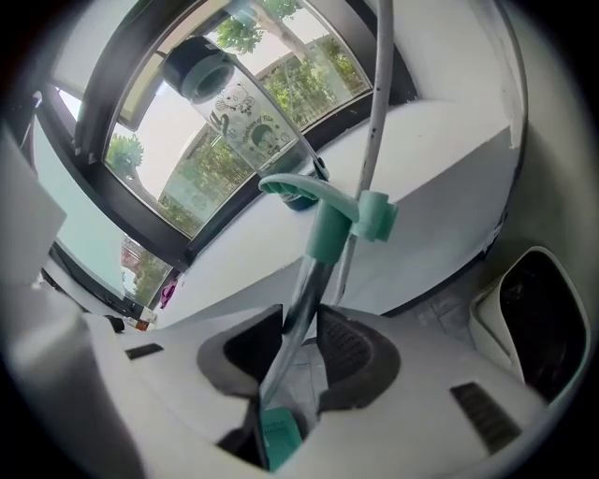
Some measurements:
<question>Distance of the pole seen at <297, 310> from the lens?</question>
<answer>~9.5 centimetres</answer>
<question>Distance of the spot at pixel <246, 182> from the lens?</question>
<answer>~35.5 centimetres</answer>
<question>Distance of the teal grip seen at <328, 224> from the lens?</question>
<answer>~7.9 centimetres</answer>
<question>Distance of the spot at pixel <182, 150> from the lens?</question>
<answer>~33.9 centimetres</answer>
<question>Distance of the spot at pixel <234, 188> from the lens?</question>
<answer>~44.9 centimetres</answer>
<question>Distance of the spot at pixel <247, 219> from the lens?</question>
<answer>~32.4 centimetres</answer>
